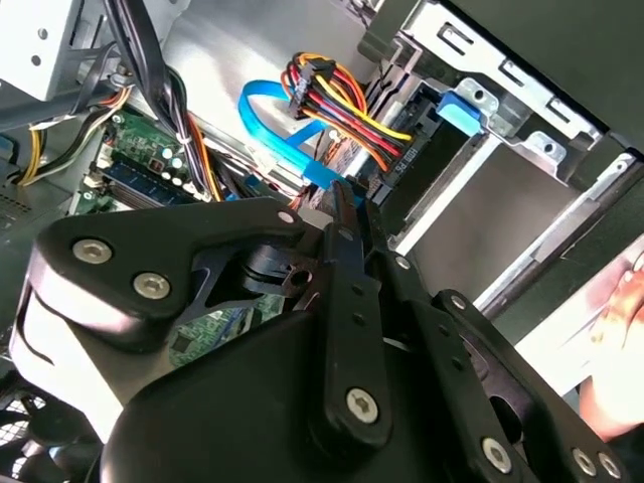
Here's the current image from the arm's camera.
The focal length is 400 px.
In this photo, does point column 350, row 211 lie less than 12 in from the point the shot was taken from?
yep
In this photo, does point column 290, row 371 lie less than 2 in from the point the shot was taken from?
nope
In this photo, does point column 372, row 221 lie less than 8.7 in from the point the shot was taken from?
yep
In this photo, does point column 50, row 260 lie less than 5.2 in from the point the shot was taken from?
yep
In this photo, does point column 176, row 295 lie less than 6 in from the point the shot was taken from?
yep
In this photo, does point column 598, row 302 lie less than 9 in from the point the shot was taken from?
nope
